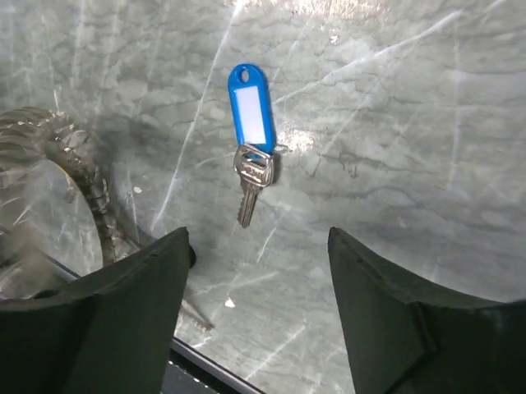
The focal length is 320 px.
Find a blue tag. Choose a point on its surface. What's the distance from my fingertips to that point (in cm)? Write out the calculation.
Where the fingertips would meet: pixel (257, 235), depth ~ 14.9 cm
Blue tag: pixel (247, 81), depth ~ 16.1 cm
Forward = object depth - fingertip depth = 16.1 - 14.9 = 1.2 cm
Right of the fingertips ~ -0.5 cm
Down from the fingertips ~ -7.5 cm
Total distance = sqrt(forward**2 + right**2 + down**2) = sqrt(1.2**2 + (-0.5)**2 + (-7.5)**2) = 7.6 cm
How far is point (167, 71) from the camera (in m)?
0.187
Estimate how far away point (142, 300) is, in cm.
9.2
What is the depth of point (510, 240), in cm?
13.2
